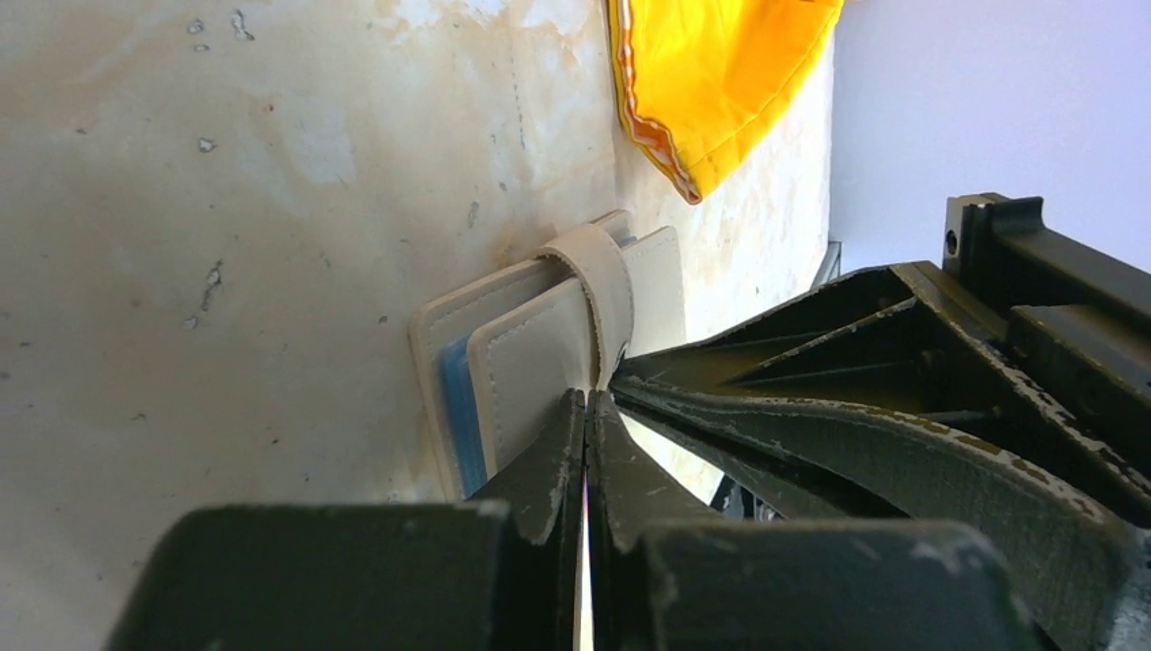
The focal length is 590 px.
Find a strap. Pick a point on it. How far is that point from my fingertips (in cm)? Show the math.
Where the fingertips would meet: pixel (585, 401), depth ≈ 14.9 cm
Strap: pixel (585, 247), depth ≈ 15.3 cm
Ahead = object depth - fingertip depth = 15.3 - 14.9 = 0.4 cm
Right of the fingertips ≈ 0.0 cm
Down from the fingertips ≈ -4.0 cm
Distance = √(ahead² + right² + down²) = √(0.4² + 0.0² + (-4.0)²) = 4.0 cm
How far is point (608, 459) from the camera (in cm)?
9.5
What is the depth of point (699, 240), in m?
0.275
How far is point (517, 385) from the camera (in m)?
0.129
